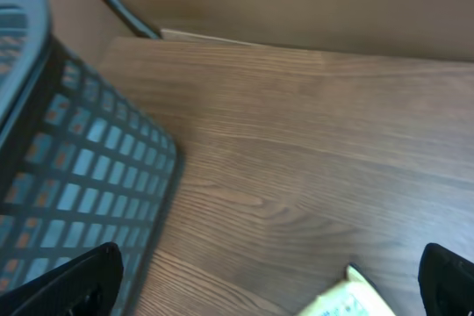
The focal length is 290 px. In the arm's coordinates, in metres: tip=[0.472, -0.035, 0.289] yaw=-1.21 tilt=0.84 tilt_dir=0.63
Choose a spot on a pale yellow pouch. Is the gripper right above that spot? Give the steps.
Pale yellow pouch: pixel (351, 298)
Going straight down, the gripper lands at: (331, 260)
Offset right in the image ≈ 0.022 m
Offset up in the image ≈ -0.040 m
Image right, in the arm's axes = (cos(yaw), sin(yaw)) = (cos(-1.21), sin(-1.21)) = (0.353, -0.936)
Image up, in the arm's axes = (-sin(yaw), cos(yaw)) = (0.936, 0.353)
Move = offset right * image right + offset up * image up = 0.022 * (0.353, -0.936) + (-0.040) * (0.936, 0.353) = (-0.030, -0.035) m
Goal = tip + move = (0.472, -0.035) + (-0.030, -0.035) = (0.442, -0.070) m
Length of the move = sqrt((-0.030)^2 + (-0.035)^2) = 0.046 m
Lined up (within 0.02 m)? 0.046 >= 0.02, so no
